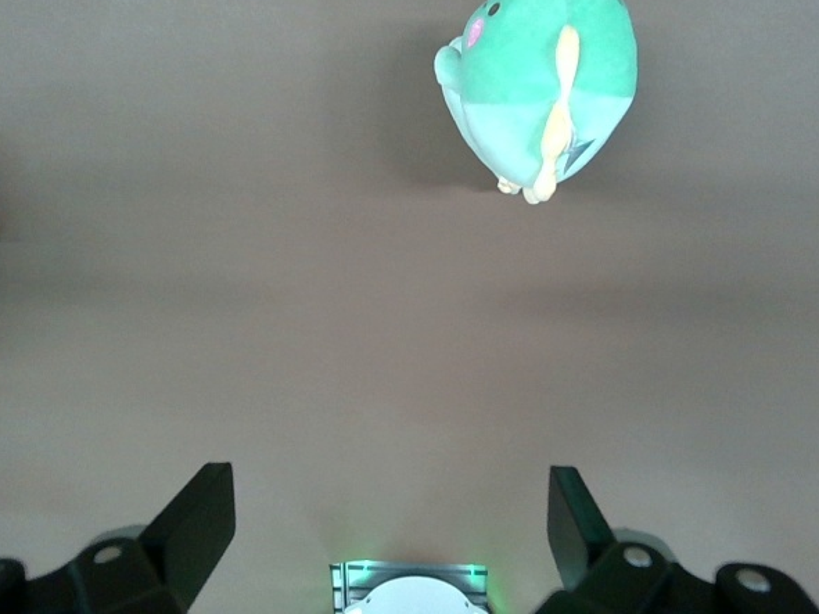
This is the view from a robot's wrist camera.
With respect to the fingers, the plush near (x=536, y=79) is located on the right.
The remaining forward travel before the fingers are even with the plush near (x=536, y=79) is 138 millimetres.
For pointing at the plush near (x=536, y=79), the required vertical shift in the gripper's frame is up.
